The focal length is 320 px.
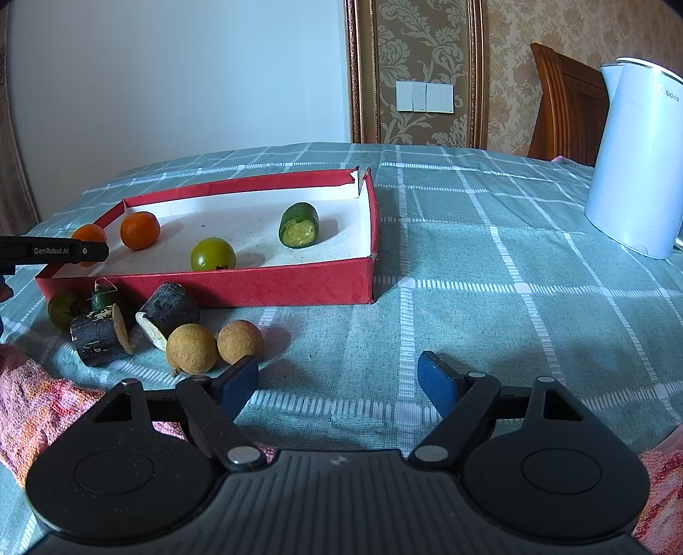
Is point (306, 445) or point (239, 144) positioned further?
point (239, 144)

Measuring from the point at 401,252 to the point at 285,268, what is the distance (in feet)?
0.368

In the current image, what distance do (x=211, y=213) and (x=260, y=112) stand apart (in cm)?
64.5

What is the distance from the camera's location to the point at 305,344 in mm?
181

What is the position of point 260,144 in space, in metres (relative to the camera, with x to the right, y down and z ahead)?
(-0.236, -0.422, 0.879)

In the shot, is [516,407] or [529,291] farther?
[529,291]

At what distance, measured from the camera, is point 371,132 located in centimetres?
80.6

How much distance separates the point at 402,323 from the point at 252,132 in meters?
0.872

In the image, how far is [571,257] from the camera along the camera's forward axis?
24.4cm

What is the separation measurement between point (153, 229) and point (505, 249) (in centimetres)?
34.2

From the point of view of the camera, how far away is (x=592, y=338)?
16.3 cm

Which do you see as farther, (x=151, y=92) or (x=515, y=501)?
(x=151, y=92)

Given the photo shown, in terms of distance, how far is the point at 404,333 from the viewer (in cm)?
18.5

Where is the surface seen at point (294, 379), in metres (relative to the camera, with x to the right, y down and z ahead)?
(-0.023, 0.050, 0.160)

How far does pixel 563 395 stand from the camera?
7.1 cm

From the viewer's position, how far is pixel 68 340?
0.181 meters

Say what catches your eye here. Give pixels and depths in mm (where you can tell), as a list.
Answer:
- checked cloth [491, 299]: 204 mm
- green tomato [64, 308]: 179 mm
- white kettle [636, 162]
- box [273, 284]: 193 mm
- pink towel [39, 401]
- small green fruit [101, 299]: 175 mm

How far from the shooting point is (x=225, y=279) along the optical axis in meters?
0.191
